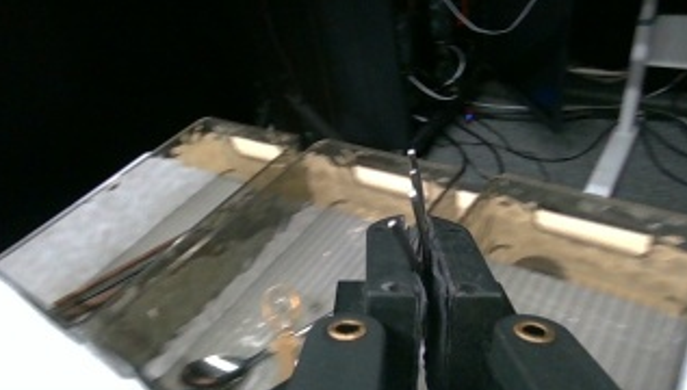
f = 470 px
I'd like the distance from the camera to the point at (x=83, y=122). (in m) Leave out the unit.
1.2
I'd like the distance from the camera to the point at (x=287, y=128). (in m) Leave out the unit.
1.7
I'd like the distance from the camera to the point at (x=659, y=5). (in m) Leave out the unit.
1.4
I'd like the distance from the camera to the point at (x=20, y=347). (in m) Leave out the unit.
0.4
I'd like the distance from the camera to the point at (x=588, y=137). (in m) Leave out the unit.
1.6
